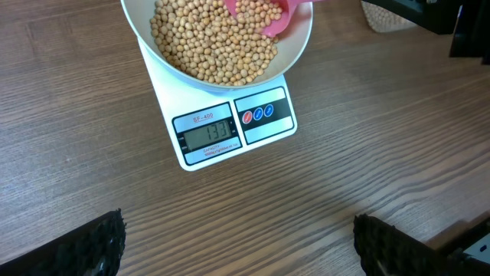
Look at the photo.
Teleop check — nudging the hand 30 cm forward, would it still be short of the scale at (222, 123)?
1. No
2. Yes
1

how far forward along the tool axis is the bowl at (286, 46) relative to the finger tips
1. 33 cm
2. 20 cm
2

What left-right and up-down translation of the end effector aligns it with the bowl at (286, 46), leaving depth alone?
1. right by 4 cm / down by 5 cm
2. left by 4 cm / up by 5 cm
3. right by 4 cm / up by 5 cm
4. left by 4 cm / down by 5 cm
3

gripper axis vs the pink scoop at (278, 26): inside 3 cm?
1. Yes
2. No
2

How far forward, along the gripper's axis, is the pink scoop at (278, 26) from the tips of the jaws?
1. 38 cm
2. 21 cm
2

If the gripper were to line up with the scale at (222, 123), would it shift left or right?
1. left
2. right
1

